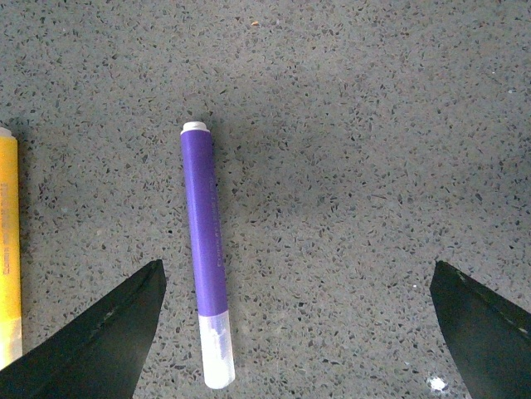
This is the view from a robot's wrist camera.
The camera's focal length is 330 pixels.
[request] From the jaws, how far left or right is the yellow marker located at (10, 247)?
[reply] Best guess: 5.4 in left.
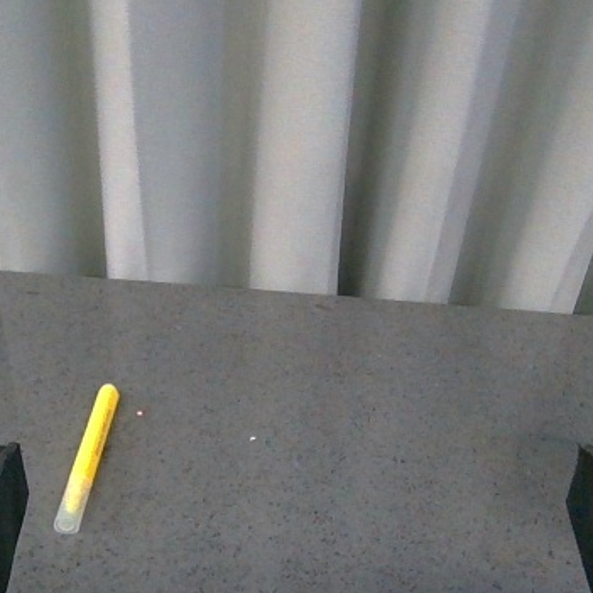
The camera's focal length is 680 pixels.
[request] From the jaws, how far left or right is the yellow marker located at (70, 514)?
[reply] Best guess: 4.1 in left.
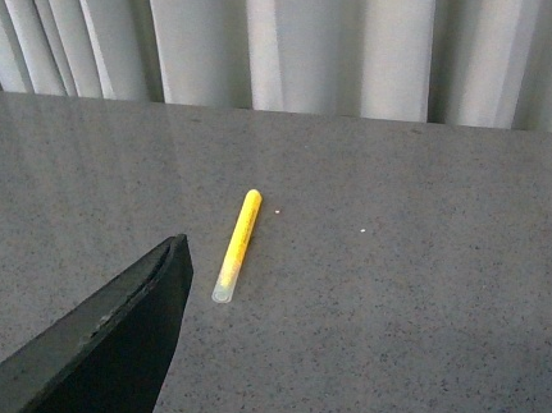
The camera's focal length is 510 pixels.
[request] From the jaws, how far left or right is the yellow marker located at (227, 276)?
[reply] Best guess: 4.1 in left.
